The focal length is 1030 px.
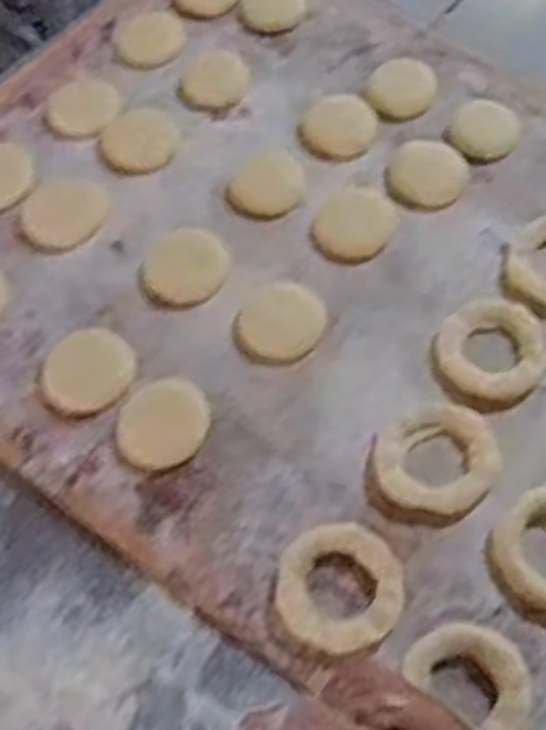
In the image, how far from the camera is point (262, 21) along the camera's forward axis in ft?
2.499

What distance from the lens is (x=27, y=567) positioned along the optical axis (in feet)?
1.858

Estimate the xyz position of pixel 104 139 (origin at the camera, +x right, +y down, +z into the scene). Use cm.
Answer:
(-11.2, -15.1, 68.9)

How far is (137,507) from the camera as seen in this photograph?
57.4 centimetres

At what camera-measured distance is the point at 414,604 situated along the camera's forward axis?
20.91 inches

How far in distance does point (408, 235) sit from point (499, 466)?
0.163m

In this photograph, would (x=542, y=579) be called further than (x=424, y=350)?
No

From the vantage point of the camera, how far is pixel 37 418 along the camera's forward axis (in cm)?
59.5

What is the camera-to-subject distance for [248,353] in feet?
2.001

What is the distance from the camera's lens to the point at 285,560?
0.547 metres

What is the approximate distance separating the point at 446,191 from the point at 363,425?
174 mm

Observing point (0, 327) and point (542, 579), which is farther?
point (0, 327)

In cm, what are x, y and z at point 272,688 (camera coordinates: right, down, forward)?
(0.1, 15.7, 53.0)

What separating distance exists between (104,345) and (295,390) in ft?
0.376

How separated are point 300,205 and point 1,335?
0.199 meters

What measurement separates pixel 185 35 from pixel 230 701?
45.8 cm

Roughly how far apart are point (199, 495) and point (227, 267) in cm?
14.3

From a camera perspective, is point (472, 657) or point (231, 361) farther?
point (231, 361)

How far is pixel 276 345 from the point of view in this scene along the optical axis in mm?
607

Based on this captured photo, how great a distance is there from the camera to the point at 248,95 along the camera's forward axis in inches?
27.97

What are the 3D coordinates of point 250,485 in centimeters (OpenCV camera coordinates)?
(-1.1, 6.4, 57.2)
